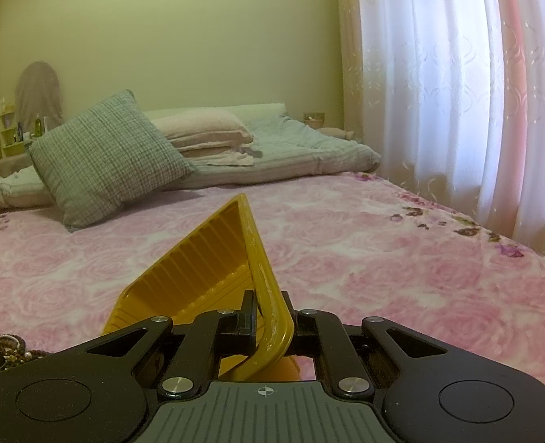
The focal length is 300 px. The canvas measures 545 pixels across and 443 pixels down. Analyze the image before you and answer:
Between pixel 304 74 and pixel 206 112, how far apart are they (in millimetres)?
1416

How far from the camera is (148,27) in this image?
5.559 ft

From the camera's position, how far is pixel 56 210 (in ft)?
2.62

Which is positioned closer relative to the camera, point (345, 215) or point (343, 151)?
point (345, 215)

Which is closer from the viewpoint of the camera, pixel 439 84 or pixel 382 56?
pixel 439 84

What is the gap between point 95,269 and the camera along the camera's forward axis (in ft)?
1.56

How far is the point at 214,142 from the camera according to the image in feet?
3.19

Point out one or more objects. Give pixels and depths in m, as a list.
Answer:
- grey checked cushion [105,165]: 0.702 m

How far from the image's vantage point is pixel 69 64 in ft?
5.25

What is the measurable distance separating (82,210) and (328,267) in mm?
610

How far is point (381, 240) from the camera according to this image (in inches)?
21.71

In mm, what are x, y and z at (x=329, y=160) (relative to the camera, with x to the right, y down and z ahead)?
(203, -218, 1048)

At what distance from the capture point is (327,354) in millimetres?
69

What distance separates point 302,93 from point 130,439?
2408 millimetres

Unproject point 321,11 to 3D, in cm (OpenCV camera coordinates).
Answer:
(39.9, -169.3, 196.4)

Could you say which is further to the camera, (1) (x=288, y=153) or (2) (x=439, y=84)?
(2) (x=439, y=84)

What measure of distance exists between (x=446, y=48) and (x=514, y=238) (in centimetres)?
96.6

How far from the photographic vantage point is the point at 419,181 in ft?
5.01
